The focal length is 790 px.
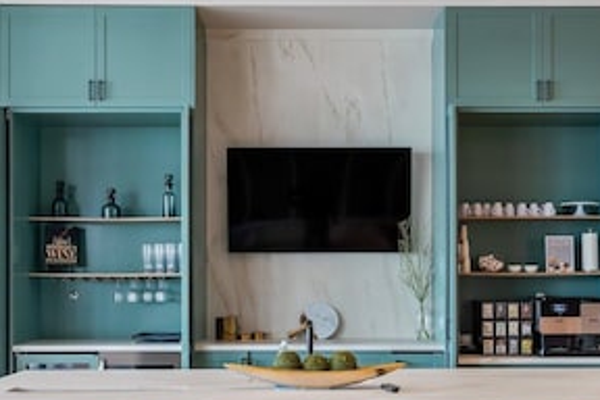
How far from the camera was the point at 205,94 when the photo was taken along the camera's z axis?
541 centimetres

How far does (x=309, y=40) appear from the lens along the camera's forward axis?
550 cm

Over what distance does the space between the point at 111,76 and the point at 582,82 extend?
2.85 m

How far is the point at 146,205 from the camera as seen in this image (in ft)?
17.4

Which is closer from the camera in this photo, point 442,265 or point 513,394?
point 513,394

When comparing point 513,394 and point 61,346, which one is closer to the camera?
point 513,394

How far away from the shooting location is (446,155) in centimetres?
489

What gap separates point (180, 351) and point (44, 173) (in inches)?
61.3

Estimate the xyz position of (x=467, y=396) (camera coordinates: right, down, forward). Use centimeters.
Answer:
(59, 69, 268)

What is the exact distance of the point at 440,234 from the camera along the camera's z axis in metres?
4.98

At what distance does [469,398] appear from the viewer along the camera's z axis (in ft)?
8.65

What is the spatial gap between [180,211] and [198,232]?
7.2 inches

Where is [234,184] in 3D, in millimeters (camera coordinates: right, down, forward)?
(-431, -95, 5299)

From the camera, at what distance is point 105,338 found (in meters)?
5.19

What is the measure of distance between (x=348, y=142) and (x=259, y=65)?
2.65 ft

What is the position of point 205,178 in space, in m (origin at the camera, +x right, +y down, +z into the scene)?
(-0.63, -0.14, 5.38)

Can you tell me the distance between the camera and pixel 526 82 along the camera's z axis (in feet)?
15.8

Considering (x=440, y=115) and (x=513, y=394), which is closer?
(x=513, y=394)

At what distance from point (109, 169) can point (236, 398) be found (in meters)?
3.00

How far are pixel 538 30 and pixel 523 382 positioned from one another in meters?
2.62

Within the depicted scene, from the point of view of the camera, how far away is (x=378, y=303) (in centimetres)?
534
